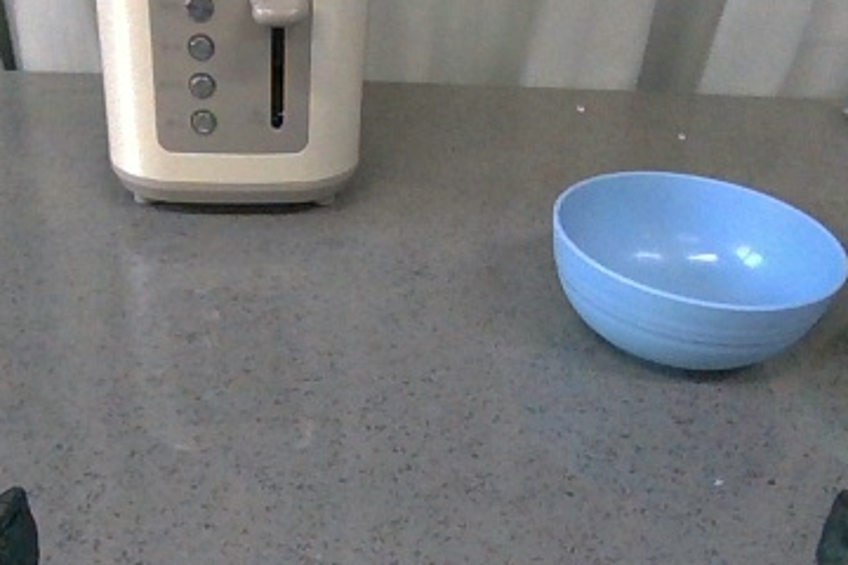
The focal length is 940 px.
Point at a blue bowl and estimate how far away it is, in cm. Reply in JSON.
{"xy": [696, 271], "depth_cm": 48.7}
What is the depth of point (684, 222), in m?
0.49
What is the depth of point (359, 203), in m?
0.59
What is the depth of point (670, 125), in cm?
72.7
